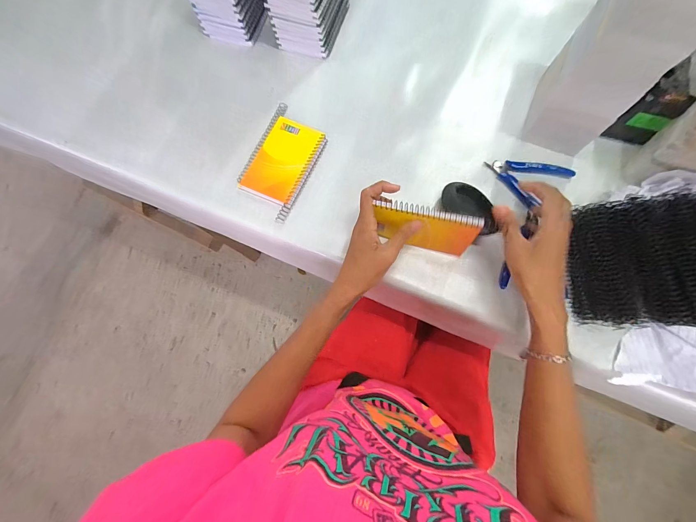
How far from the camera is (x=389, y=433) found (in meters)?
0.28

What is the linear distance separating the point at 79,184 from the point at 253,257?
66.2 centimetres

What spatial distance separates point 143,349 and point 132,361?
0.176 feet

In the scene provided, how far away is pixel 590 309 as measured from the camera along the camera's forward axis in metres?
0.37

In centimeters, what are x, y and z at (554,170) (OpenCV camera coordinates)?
(29.6, -13.0, 42.9)

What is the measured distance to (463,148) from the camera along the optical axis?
45.6cm

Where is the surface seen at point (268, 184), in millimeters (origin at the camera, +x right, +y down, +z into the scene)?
(-118, -114, 445)

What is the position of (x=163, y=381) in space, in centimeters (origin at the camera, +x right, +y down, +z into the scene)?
(-66.3, 43.3, 107.7)

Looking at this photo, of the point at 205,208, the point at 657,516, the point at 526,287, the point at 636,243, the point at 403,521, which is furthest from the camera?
the point at 657,516

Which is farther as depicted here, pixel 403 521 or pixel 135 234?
pixel 135 234

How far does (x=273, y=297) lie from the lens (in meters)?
1.16

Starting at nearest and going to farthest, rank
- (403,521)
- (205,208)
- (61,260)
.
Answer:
1. (403,521)
2. (205,208)
3. (61,260)

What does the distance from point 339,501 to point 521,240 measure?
311mm

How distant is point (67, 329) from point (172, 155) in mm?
1076

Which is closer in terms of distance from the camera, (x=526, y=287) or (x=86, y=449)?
(x=526, y=287)

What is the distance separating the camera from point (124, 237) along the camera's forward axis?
1.20m

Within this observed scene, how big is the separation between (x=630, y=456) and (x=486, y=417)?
3.009 ft

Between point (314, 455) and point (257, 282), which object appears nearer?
point (314, 455)

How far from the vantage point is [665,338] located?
369 millimetres

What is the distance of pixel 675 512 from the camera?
3.018ft

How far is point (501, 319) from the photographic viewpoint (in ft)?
1.30

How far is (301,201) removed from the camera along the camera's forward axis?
1.452ft

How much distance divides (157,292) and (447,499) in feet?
4.10
